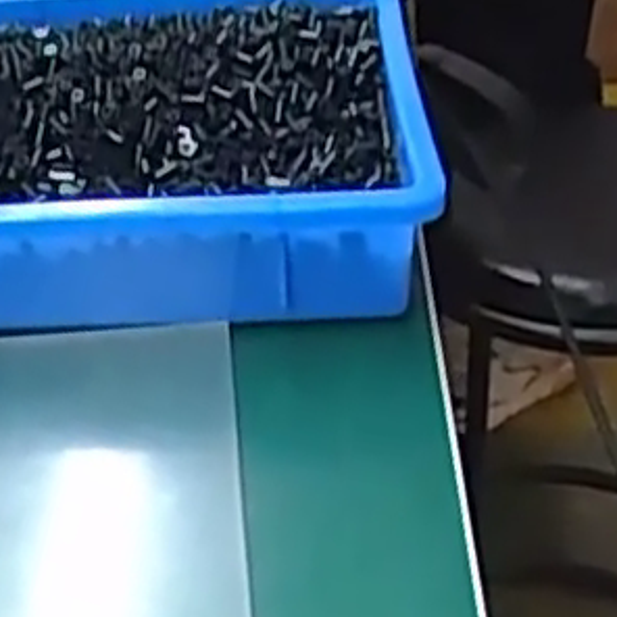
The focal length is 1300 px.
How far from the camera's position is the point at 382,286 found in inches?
20.87

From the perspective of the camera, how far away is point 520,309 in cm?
94.7

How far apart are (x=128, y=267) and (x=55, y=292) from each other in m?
0.03

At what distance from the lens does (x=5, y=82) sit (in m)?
0.56

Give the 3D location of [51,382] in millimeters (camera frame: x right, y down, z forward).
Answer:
(-101, 29, 506)

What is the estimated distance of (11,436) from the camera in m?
0.48

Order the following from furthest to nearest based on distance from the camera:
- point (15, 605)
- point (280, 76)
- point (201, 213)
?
point (280, 76) > point (201, 213) > point (15, 605)

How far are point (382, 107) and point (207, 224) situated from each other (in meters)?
0.13

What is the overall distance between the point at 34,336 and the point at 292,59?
0.18 metres

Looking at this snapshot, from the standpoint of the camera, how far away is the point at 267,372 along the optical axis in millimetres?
515

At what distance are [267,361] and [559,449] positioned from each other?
1.35 m

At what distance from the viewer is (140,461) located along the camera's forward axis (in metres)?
0.47

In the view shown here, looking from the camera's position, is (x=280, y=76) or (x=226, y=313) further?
(x=280, y=76)

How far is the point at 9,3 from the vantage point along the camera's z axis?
26.59 inches

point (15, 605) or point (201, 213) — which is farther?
point (201, 213)

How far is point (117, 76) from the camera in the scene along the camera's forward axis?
57.6 cm

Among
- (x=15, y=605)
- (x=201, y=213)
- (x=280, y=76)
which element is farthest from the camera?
(x=280, y=76)

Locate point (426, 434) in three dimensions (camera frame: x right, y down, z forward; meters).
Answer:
(0.041, 0.045, 0.471)

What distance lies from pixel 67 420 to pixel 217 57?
7.85 inches

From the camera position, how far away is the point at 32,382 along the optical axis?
50.6cm

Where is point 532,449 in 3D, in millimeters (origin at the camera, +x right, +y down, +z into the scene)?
(295, 188, 1795)

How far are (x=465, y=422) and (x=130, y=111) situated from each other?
3.961 feet
